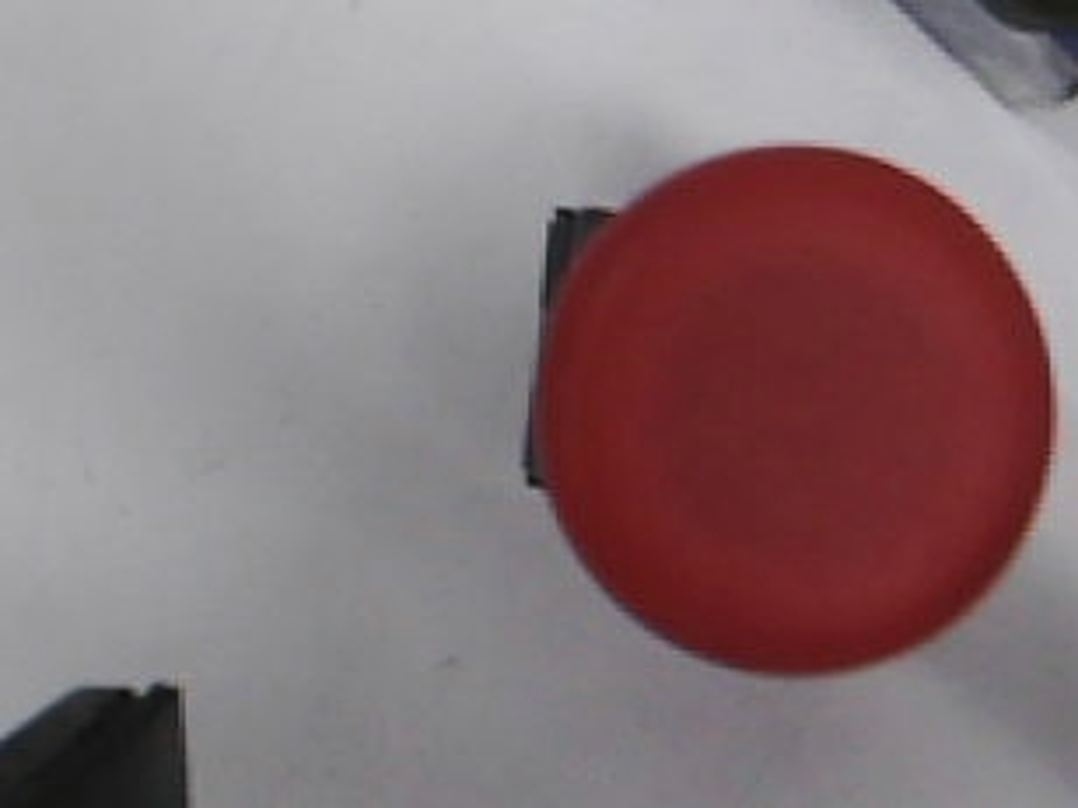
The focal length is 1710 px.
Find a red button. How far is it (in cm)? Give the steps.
Pixel: (796, 369)
Endpoints: (794, 148), (794, 669)
Size in the image = 669 - 148 = 521 px
Real size ≈ 3.8 cm
Depth = focal length × real size / size in the image = 1710 × 3.8 / 521 = 12.5 cm
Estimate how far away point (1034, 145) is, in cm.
20.1
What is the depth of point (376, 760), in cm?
19.7
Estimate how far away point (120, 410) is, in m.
0.191
